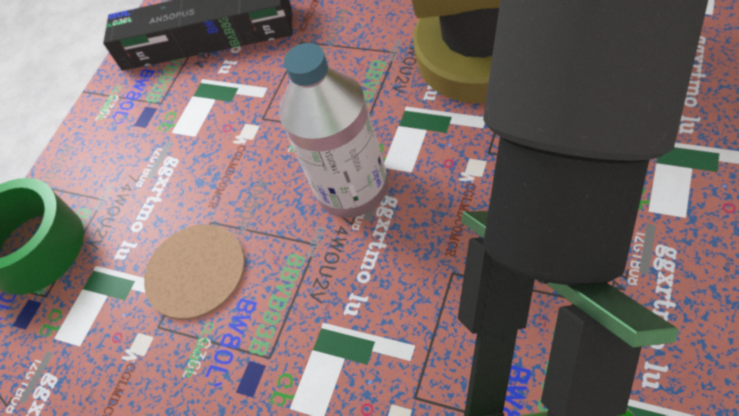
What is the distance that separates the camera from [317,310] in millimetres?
583

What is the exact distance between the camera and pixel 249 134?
70.2cm

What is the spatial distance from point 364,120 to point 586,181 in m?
0.312

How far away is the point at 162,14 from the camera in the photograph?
760 mm

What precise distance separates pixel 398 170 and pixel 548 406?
0.388 meters

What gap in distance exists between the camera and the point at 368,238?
2.005 ft

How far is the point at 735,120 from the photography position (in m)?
0.604

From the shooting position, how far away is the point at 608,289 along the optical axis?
27.0 centimetres

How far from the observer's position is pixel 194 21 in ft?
2.441

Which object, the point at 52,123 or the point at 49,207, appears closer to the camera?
the point at 49,207

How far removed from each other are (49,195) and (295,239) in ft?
0.758

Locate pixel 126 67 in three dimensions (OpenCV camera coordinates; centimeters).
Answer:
(-27.0, -15.6, 78.5)

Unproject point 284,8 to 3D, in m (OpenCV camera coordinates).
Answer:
(-0.090, -0.209, 0.744)

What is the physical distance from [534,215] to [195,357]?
396 millimetres

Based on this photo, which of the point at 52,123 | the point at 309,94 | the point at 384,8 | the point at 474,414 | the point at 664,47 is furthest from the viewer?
the point at 52,123

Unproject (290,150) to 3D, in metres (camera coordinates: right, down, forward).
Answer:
(-0.076, -0.055, 0.681)

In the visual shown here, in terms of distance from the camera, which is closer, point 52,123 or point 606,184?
point 606,184

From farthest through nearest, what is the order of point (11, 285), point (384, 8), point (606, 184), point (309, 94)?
1. point (384, 8)
2. point (11, 285)
3. point (309, 94)
4. point (606, 184)

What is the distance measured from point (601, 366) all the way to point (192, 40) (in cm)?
61.7

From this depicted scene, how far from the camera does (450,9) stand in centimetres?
59.4

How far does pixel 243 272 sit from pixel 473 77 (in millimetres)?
270

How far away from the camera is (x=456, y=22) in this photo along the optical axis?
625 mm
